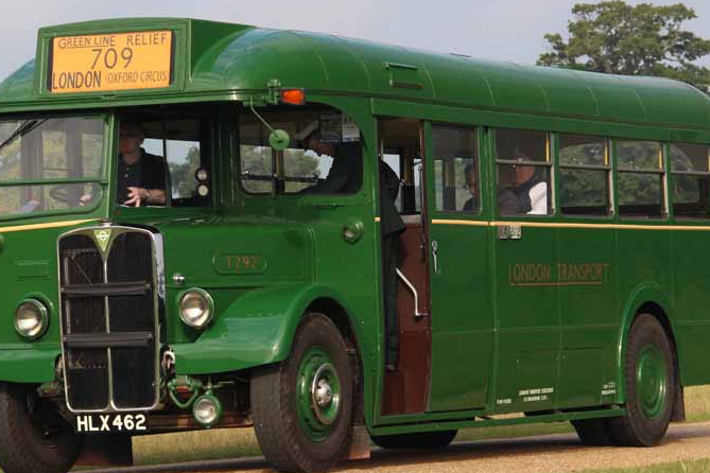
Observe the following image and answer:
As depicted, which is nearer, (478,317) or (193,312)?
(193,312)

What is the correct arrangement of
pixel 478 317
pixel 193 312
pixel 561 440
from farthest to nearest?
pixel 561 440
pixel 478 317
pixel 193 312

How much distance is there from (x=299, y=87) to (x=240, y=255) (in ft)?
4.43

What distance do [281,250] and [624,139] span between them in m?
5.52

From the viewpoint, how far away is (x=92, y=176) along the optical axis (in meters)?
14.2

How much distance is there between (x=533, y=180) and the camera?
17.5 meters

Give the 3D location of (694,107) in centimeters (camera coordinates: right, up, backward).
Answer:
(356, 135, -2038)

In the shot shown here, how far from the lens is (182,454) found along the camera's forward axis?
66.0 ft

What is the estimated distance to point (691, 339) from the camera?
65.1 ft

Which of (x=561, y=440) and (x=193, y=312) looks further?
(x=561, y=440)

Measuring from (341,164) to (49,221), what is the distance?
2.33 meters

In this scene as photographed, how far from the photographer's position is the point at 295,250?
1481cm

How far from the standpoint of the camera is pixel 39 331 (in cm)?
1424

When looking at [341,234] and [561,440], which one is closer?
[341,234]

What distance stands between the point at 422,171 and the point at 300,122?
1.35 m

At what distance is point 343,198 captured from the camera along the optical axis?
15.1 metres

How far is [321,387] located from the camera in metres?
14.3

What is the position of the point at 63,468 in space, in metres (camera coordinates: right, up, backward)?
(-2.29, -1.82, -15.21)

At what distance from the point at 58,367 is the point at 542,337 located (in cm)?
514

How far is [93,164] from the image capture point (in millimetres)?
14255

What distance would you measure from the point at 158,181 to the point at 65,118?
0.86 meters

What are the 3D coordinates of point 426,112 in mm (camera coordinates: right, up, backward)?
(586, 1019, -15985)

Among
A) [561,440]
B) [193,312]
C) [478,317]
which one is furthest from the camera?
[561,440]
